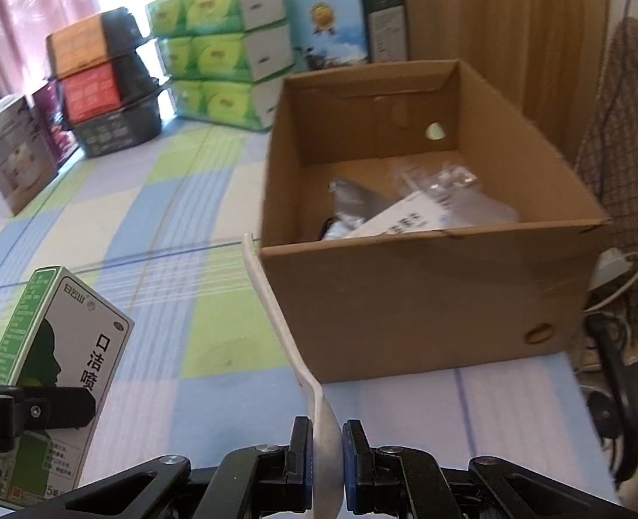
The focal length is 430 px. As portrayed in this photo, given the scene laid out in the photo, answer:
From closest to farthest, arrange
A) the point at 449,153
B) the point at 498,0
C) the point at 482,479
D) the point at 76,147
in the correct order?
the point at 482,479 → the point at 449,153 → the point at 498,0 → the point at 76,147

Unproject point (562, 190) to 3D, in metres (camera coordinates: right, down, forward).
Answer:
(0.173, -0.055, 0.279)

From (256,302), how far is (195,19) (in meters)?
0.488

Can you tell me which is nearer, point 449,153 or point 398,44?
point 449,153

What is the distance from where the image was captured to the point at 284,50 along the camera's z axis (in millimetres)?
637

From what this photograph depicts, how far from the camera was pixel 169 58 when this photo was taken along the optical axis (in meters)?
0.707

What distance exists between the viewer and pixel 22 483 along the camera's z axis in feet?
0.457

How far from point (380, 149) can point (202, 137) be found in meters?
0.322

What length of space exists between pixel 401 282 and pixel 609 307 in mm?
663

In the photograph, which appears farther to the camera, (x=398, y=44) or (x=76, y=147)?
(x=76, y=147)

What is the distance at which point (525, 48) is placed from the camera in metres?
0.756

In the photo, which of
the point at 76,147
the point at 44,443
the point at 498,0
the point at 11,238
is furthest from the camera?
the point at 76,147

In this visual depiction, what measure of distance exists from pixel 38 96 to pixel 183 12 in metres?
0.317

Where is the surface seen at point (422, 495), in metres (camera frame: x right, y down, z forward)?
(0.018, 0.041, 0.068)

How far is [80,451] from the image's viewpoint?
173 millimetres

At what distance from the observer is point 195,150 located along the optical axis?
2.216ft

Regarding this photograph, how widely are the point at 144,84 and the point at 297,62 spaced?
0.267 m

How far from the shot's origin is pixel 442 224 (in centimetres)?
35.1

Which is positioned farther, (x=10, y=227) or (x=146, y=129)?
(x=146, y=129)

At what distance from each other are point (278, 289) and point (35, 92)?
0.721 meters

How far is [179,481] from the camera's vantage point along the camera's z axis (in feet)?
0.249

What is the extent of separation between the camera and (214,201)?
1.790ft

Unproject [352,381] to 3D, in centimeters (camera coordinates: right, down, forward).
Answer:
(2.5, 9.0, 31.9)
